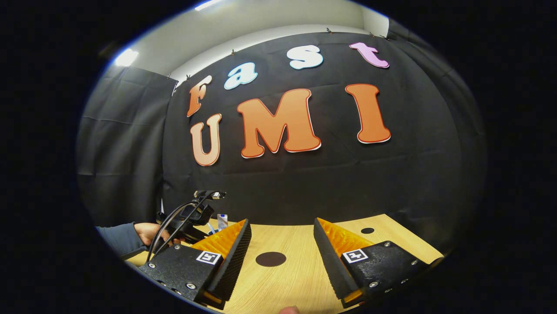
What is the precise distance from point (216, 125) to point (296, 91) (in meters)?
0.48

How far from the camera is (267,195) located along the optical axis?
0.60m

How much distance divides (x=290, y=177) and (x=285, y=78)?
0.52 m

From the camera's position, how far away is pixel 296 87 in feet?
1.77

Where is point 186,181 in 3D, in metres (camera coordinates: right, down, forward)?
(-0.640, 0.159, 0.790)

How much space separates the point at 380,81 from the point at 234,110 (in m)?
0.73

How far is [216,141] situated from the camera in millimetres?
699

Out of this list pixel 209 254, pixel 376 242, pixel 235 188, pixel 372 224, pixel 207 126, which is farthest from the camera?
pixel 207 126

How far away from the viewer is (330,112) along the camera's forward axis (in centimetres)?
48.5

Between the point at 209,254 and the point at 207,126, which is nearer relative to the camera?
the point at 209,254

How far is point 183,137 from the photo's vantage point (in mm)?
816

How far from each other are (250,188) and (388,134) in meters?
0.65

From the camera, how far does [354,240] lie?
86 millimetres

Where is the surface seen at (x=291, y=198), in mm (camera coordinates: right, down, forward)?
(47, 176, 564)

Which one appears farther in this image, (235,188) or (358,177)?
(235,188)

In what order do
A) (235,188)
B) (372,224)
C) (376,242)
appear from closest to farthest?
(376,242), (372,224), (235,188)

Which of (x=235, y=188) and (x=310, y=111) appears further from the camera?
(x=235, y=188)

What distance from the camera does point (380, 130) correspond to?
0.41 m

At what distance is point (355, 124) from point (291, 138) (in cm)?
26.1

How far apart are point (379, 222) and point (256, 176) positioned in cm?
58.0

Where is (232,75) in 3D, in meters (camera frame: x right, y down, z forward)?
(-0.310, -0.629, 0.702)

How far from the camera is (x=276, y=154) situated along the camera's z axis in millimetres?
575

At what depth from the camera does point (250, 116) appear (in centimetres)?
61.6
